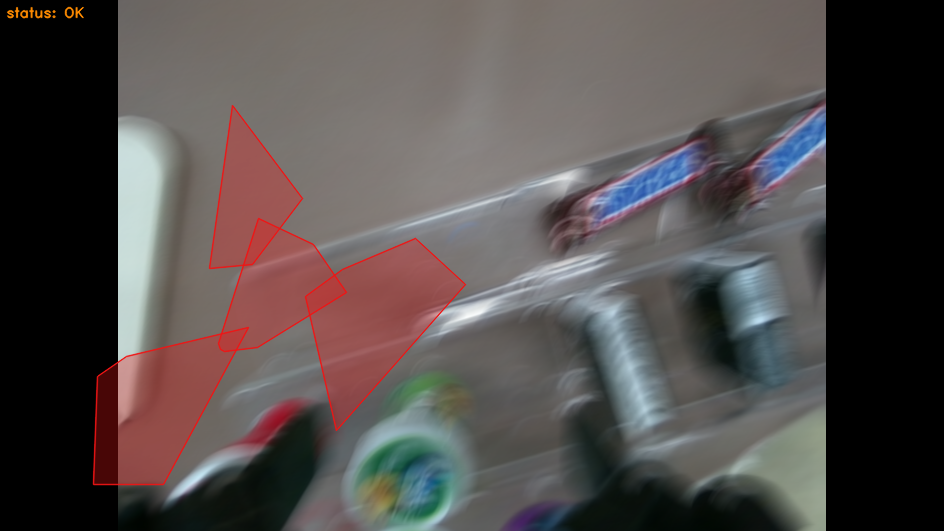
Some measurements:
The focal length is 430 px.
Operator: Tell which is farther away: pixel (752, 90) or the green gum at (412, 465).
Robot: pixel (752, 90)
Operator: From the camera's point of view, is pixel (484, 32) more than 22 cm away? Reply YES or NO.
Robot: YES.
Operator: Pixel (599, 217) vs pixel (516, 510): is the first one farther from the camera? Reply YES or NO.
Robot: YES.
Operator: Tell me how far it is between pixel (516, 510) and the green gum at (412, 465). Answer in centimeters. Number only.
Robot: 7.8
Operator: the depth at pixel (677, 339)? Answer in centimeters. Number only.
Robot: 36.9
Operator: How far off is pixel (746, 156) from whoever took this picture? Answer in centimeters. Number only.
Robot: 36.1
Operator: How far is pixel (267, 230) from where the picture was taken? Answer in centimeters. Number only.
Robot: 36.7
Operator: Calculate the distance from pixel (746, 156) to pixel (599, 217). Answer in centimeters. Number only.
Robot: 15.5
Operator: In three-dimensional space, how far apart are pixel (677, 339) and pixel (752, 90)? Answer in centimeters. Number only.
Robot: 22.3
